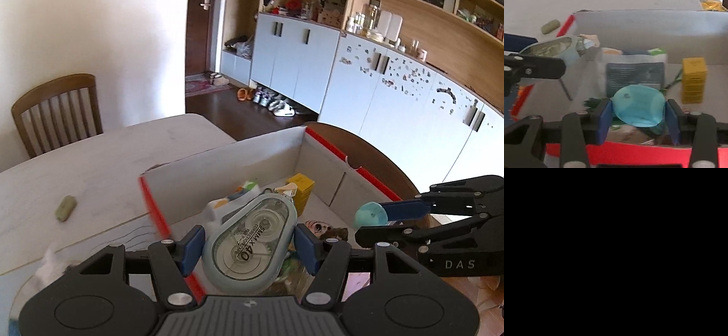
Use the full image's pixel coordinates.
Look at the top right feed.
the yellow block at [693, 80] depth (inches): 11.6
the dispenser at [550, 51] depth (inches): 7.7
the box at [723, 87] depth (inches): 13.6
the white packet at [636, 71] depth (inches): 13.3
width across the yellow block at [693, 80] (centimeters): 3.5
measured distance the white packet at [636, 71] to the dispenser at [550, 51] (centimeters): 16.5
